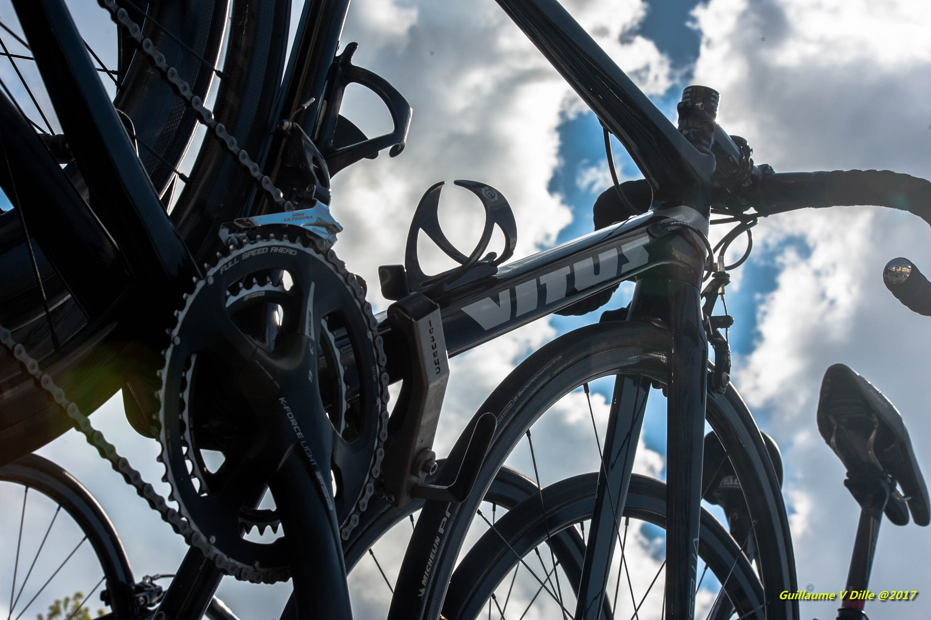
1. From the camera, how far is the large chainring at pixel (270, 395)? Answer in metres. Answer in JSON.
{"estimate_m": 0.735}
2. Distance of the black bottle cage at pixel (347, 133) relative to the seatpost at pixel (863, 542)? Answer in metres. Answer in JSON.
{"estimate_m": 0.885}
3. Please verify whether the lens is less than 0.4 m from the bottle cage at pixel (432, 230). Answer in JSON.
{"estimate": false}
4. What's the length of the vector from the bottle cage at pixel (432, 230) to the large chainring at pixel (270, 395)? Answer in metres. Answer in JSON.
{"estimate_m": 0.198}
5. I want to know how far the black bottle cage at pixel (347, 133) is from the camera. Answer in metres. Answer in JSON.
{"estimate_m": 0.899}
